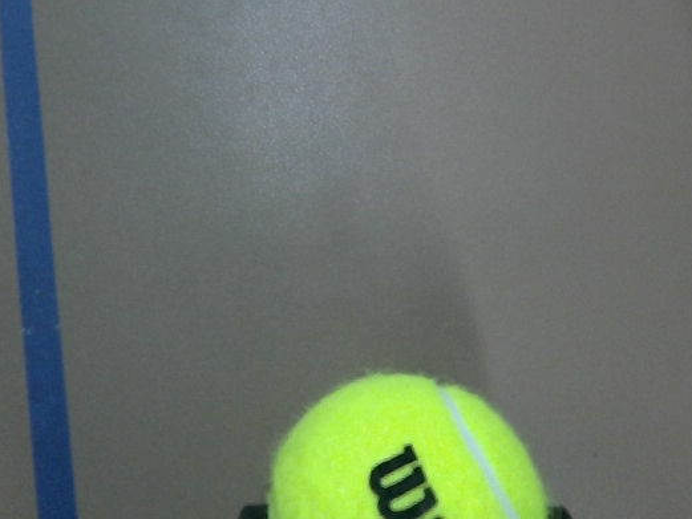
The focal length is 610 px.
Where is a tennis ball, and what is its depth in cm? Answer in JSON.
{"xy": [396, 446], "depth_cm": 12.6}
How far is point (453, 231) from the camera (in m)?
0.210
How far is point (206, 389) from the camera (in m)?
0.190
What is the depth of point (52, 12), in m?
0.211
